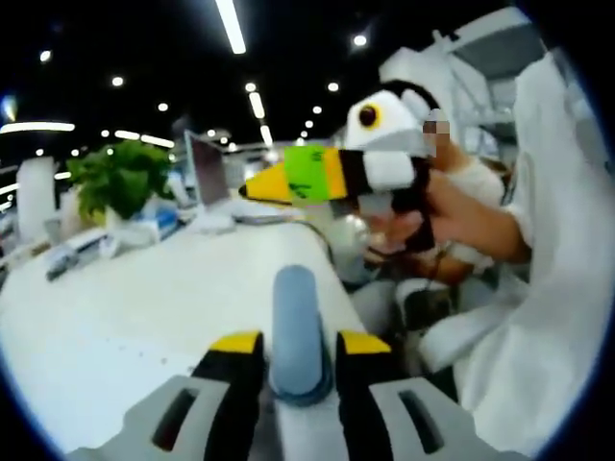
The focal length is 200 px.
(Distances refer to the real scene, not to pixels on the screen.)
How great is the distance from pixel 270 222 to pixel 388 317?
0.411m

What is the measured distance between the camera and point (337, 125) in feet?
16.827

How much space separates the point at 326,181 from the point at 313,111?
17.483ft

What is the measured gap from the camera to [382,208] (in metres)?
0.136

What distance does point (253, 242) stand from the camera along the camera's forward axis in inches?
13.65

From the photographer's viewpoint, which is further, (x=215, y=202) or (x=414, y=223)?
(x=215, y=202)

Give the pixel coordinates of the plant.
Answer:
[120,178]

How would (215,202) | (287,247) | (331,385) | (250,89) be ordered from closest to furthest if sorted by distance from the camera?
(331,385)
(287,247)
(215,202)
(250,89)

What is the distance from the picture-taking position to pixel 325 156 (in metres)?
0.094

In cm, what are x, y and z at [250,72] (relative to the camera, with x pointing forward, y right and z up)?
(250.5, -94.6, 279.8)

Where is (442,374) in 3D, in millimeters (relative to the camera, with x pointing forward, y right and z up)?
(195, 193, -192)

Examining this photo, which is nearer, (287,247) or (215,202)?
(287,247)

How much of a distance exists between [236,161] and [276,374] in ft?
21.380

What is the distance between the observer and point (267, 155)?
569.0 cm

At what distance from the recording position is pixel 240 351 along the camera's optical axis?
82mm

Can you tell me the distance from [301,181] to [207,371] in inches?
3.69

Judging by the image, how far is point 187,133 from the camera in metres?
0.426

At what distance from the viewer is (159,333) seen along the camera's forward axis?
122mm
